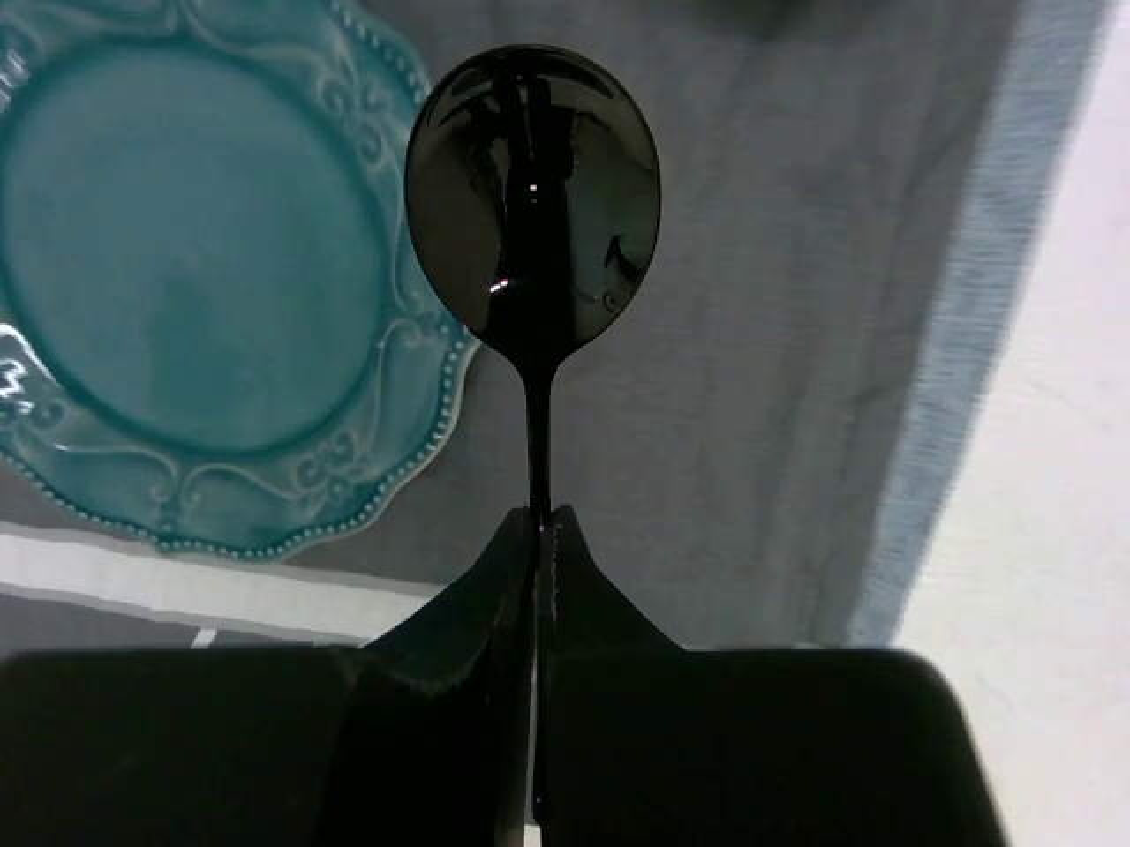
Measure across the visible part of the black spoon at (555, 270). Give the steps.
Physical size ~ 3.6 cm
Endpoints: (455, 315), (657, 226)
Size in pixels = sqrt((657 - 455)**2 + (315 - 226)**2) = 221 px
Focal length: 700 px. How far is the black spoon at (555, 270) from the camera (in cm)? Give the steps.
Depth = focal length * physical size / size in pixels = 700 * 3.6 / 221 = 11.4 cm
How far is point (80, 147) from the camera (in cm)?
22.5
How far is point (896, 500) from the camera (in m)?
0.252
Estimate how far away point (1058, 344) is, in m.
0.231
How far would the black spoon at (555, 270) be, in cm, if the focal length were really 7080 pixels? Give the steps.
Depth = focal length * physical size / size in pixels = 7080 * 3.6 / 221 = 115.3 cm
